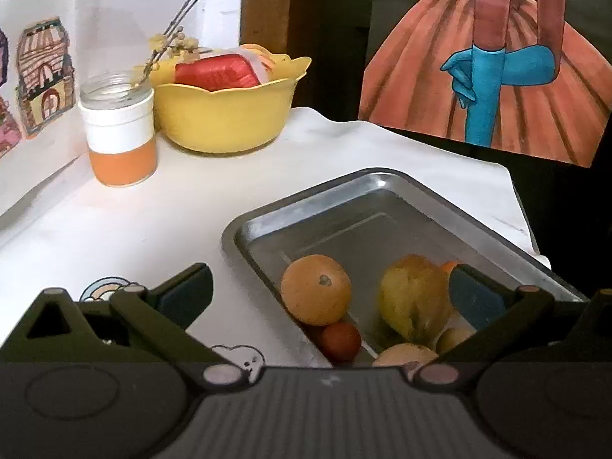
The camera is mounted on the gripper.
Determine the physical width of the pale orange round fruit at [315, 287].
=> 4.6 cm
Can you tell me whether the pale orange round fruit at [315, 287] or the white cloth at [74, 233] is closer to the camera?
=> The pale orange round fruit
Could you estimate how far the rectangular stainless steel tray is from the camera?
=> 34.5 cm
